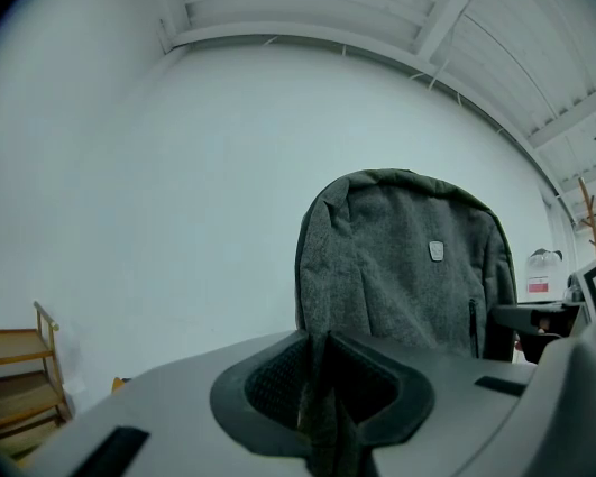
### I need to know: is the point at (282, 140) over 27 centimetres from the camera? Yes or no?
Yes

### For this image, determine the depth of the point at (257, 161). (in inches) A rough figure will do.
24 inches

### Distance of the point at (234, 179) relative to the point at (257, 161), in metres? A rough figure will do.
0.11 metres

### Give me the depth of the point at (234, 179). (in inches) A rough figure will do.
23 inches

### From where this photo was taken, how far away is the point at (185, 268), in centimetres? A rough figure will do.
51 centimetres

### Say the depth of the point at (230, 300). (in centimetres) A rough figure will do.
49 centimetres

